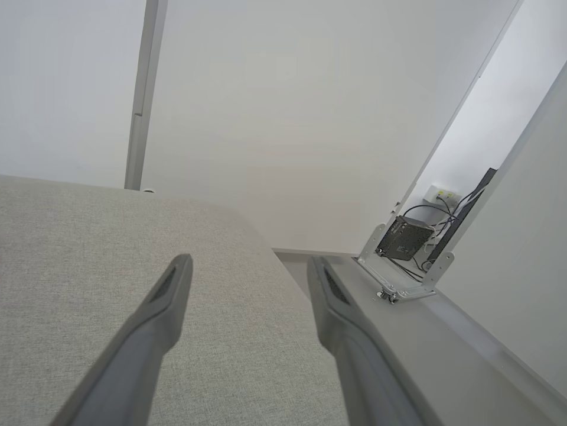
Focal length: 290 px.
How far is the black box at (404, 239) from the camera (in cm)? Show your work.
Physical span ~ 20.3 cm
Opposite edges: (392, 258), (418, 220)
Span in pixels = sqrt((418 - 392)**2 + (258 - 220)**2) = 46 px
Distance = focal length * physical span / span in pixels = 290 * 20.3 / 46 = 128.0 cm
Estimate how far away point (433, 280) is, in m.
1.115
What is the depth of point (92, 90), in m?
0.570
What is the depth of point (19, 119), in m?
0.552
